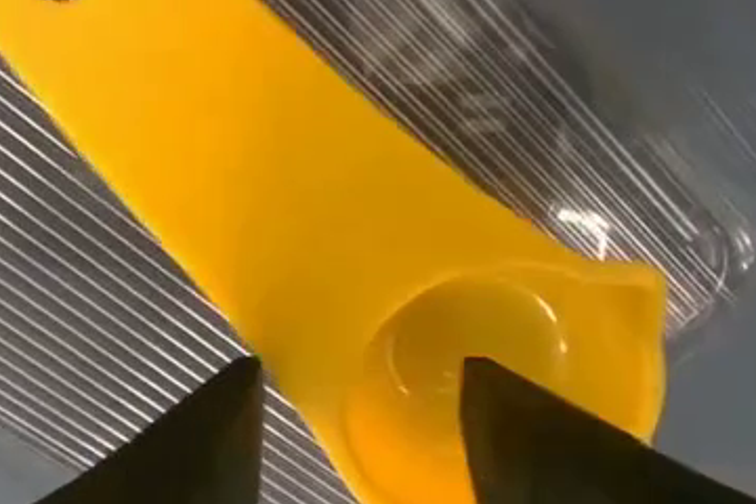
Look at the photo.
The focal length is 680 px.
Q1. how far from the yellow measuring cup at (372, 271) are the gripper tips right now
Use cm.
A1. Approx. 2.0 cm

